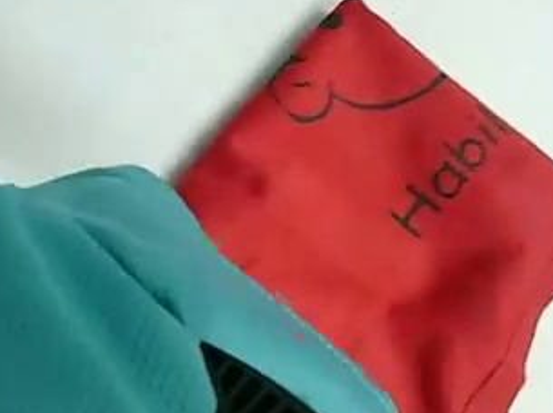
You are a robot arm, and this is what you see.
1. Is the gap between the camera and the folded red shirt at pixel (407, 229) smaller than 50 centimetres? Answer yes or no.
yes
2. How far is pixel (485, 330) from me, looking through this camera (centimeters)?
32.4
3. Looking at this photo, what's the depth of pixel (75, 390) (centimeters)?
10.7
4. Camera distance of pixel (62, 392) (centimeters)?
10.6
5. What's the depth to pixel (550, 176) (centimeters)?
35.1
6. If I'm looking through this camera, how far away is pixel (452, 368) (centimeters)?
32.0
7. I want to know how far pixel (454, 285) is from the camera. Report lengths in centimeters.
33.4
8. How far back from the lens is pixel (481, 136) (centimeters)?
34.8
